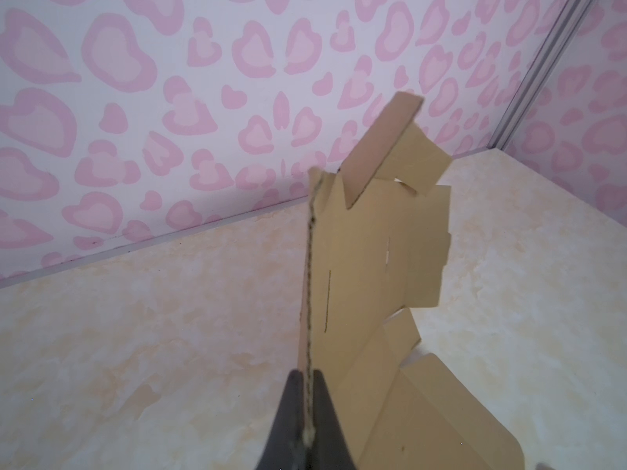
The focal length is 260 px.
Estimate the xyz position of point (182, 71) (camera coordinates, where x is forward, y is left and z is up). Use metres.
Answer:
(0.329, 0.168, 0.195)

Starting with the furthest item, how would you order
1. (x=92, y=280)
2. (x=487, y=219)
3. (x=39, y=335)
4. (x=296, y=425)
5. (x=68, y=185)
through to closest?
1. (x=487, y=219)
2. (x=92, y=280)
3. (x=68, y=185)
4. (x=39, y=335)
5. (x=296, y=425)

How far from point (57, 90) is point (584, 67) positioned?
89.8 cm

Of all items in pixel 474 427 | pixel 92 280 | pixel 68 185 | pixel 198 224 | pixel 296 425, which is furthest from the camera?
pixel 198 224

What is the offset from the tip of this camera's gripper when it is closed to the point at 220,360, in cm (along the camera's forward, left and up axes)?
(22.4, 10.9, -9.2)

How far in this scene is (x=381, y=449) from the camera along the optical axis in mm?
260

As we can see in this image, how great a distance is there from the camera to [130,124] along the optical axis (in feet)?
1.109

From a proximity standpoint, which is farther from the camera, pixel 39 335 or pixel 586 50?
pixel 586 50

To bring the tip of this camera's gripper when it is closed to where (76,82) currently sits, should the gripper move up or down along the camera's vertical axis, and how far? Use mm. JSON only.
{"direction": "up", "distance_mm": 214}

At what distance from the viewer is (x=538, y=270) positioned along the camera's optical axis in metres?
0.442

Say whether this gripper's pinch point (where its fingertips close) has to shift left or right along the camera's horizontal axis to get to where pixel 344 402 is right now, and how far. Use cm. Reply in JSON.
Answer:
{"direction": "right", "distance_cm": 3.0}

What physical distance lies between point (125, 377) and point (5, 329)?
184 millimetres

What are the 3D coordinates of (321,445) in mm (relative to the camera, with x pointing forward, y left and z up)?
(61, -2, -46)

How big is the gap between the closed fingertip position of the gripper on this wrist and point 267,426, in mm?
237

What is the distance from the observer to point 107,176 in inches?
14.34

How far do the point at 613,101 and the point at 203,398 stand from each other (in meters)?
0.855

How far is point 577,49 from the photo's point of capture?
55.7cm

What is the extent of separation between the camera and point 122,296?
363 millimetres

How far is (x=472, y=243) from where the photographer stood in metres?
0.473

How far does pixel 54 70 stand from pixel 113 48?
0.065 metres

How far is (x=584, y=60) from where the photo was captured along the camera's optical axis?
0.553 meters

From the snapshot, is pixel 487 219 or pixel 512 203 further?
pixel 512 203

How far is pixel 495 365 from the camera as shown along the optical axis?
1.107 ft

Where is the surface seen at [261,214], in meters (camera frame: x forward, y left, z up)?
(0.490, 0.098, 0.036)

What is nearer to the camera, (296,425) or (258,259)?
(296,425)

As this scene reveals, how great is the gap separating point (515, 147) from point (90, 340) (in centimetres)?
95.5

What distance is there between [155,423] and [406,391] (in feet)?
0.896
